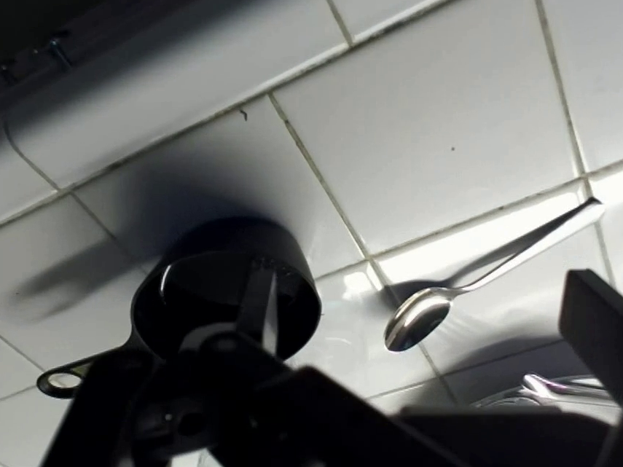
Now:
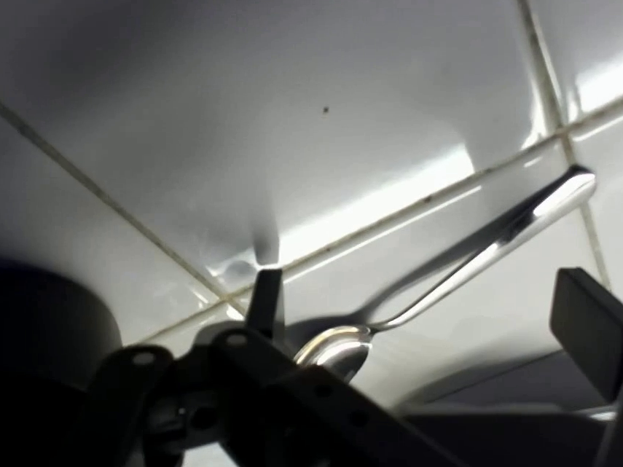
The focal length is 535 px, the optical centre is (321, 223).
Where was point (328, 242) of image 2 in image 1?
[438, 228]
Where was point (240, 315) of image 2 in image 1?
[373, 271]
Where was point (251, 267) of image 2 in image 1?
[389, 240]
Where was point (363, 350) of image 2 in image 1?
[446, 306]
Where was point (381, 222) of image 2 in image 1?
[471, 219]
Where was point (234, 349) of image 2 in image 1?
on the gripper
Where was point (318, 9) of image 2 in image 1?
[459, 99]
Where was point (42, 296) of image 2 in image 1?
[277, 236]
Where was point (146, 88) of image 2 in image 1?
[364, 128]
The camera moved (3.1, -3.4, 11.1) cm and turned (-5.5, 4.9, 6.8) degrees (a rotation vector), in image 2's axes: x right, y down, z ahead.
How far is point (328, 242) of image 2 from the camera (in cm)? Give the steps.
Same point in image 1: (438, 228)
Lens distortion: small
Corrected for the turn = (438, 228) rotated by (5.5, -4.9, -6.8) degrees = (388, 166)
Shift in y = 166 - 242 = -76 px
Pixels from centre = 166 - 223 = -57 px
Depth = (focal length · move down - pixels from centre · move ahead) / shift = (535 · (-3.4) - (-57) · 11.1) / (-76) = (-1819 - (-632.7)) / (-76) = -1186.3 / (-76) = 15.6 cm
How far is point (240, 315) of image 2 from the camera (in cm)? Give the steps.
Same point in image 1: (373, 271)
Lens distortion: small
Corrected for the turn = (373, 271) rotated by (5.5, -4.9, -6.8) degrees = (329, 216)
Shift in y = 216 - 315 = -99 px
Pixels from centre = 216 - 223 = -7 px
Depth = (focal length · move down - pixels from centre · move ahead) / shift = (535 · (-3.4) - (-7) · 11.1) / (-99) = (-1819 - (-77.7)) / (-99) = -1741.3 / (-99) = 17.6 cm
